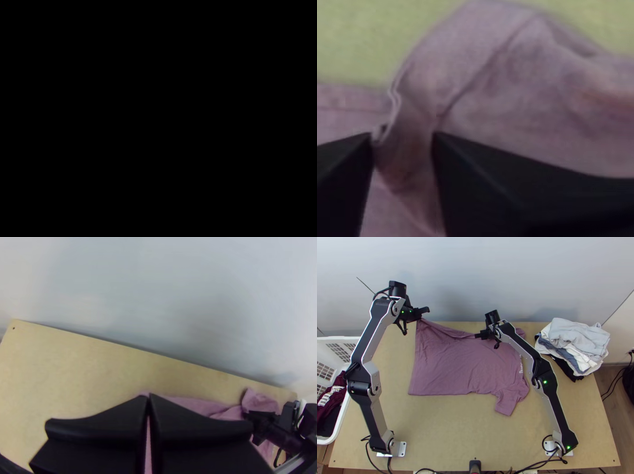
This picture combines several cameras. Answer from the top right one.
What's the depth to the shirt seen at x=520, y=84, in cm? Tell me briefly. That's 12.3 cm.
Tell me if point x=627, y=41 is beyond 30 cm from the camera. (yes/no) No
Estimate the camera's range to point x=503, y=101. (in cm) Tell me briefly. Maybe 12.2 cm.
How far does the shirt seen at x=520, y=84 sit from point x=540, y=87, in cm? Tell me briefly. That's roughly 0.8 cm.
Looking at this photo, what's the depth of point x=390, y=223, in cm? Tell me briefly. It's 11.2 cm away.
